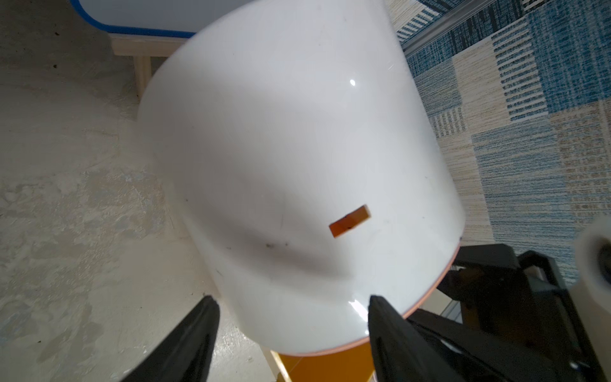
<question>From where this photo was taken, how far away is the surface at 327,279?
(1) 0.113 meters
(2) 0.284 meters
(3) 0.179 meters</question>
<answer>1</answer>
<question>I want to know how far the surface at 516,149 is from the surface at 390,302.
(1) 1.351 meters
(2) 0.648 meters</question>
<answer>2</answer>
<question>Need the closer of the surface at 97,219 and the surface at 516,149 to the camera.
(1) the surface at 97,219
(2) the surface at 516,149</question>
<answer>1</answer>
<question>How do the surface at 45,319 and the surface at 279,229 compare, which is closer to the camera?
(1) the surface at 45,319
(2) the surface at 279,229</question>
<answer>2</answer>
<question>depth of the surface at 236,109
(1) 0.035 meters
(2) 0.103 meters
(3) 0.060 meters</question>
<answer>2</answer>
